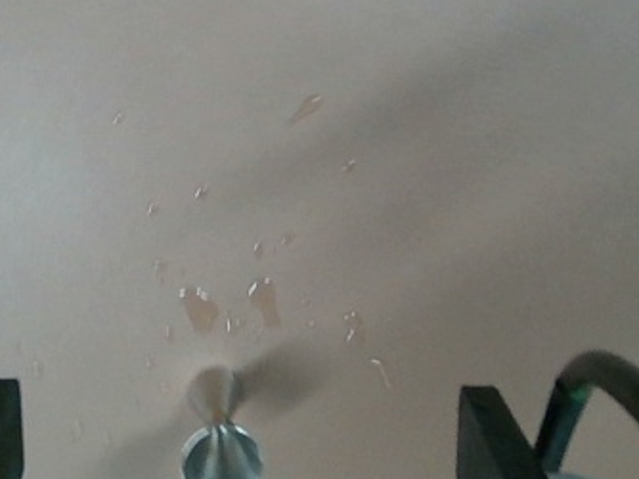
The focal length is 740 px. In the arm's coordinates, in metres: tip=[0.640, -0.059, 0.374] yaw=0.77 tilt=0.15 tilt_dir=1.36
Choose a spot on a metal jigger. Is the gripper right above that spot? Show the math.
Metal jigger: pixel (224, 468)
Where the gripper would land: (211, 224)
Offset right in the picture: about 0.004 m
Offset up in the picture: about -0.139 m
Picture right, in the arm's axes = (cos(yaw), sin(yaw)) = (cos(0.77), sin(0.77)) = (0.718, 0.696)
Picture up, in the arm's axes = (-sin(yaw), cos(yaw)) = (-0.696, 0.718)
Move = offset right * picture right + offset up * picture up = 0.004 * (0.718, 0.696) + (-0.139) * (-0.696, 0.718) = (0.100, -0.097) m
Target = tip + move = (0.640, -0.059) + (0.100, -0.097) = (0.740, -0.156) m
Length of the move = sqrt(0.100^2 + (-0.097)^2) = 0.139 m
Lined up (within 0.02 m)? 0.139 >= 0.02, so no
